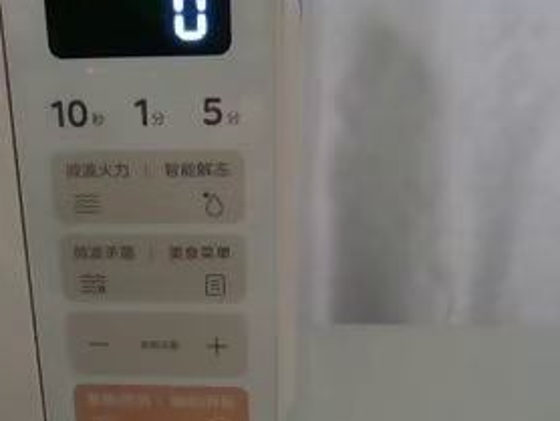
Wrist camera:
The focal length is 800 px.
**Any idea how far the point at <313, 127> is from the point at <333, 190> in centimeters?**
5.0 cm

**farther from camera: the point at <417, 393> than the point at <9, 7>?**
yes

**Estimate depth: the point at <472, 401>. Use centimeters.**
44.3 cm

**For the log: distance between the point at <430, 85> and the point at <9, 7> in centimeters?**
40.2 cm

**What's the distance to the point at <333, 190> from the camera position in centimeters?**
60.9 cm

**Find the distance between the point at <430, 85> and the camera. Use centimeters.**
58.0 cm

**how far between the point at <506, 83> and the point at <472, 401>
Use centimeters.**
24.0 cm

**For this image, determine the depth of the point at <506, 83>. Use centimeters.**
57.5 cm

